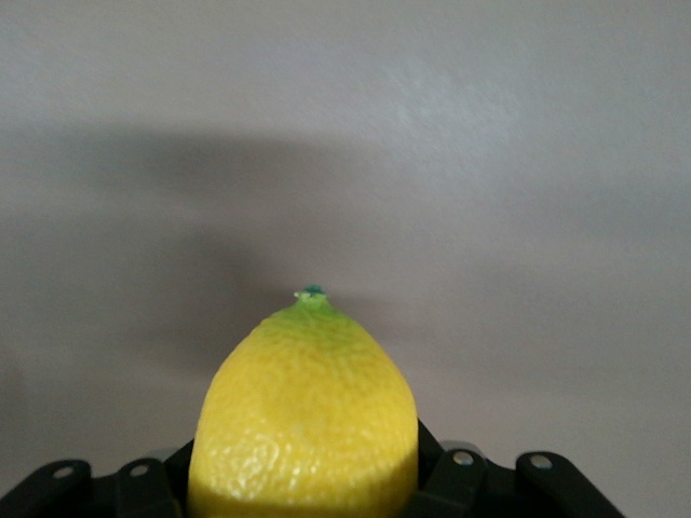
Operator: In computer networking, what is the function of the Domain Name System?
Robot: Translating domain names into IP addresses
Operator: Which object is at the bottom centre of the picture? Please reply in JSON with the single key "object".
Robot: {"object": "lemon"}
Operator: What depth does the camera see the lemon near (307, 409) at? (in cm) A rough figure will do.
Robot: 9 centimetres
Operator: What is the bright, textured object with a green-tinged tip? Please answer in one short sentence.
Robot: It is a lemon, possibly an artificial one.
Operator: How far into the scene is pixel (667, 45), counting from the camera? (in cm) A rough figure will do.
Robot: 22 centimetres
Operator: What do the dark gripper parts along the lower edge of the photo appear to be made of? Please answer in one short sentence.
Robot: They appear to be made of black plastic, with metal fasteners.
Operator: I want the one farther from the camera, pixel (601, 386) or pixel (292, 473).
Robot: Pixel (601, 386)
